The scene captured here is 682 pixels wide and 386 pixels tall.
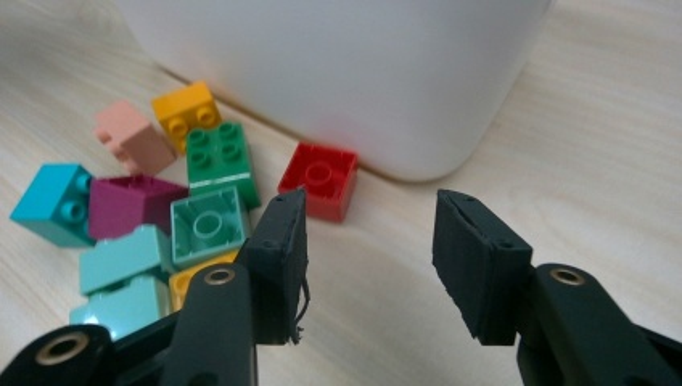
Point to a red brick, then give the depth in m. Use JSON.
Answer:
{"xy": [319, 177], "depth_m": 0.177}

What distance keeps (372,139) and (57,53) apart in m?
0.281

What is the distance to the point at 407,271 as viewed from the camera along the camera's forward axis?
16.4cm

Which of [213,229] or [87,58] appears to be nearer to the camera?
[213,229]

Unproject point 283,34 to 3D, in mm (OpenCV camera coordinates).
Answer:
(-23, -64, 142)

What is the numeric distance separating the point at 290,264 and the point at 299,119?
12.4 centimetres

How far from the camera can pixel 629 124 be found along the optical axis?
209 mm

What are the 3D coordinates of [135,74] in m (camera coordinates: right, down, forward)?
(-0.152, -0.088, 0.258)

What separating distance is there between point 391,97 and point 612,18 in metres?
0.254

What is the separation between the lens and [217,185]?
0.176 metres

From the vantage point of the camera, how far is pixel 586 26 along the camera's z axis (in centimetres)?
26.6

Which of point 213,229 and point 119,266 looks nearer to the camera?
point 119,266

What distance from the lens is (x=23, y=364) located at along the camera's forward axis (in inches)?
1.94

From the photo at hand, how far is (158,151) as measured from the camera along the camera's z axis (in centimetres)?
19.6

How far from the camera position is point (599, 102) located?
8.67 inches

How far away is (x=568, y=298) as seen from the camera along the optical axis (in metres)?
0.060

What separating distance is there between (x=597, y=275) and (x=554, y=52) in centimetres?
17.0

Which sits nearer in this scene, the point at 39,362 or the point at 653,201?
the point at 39,362
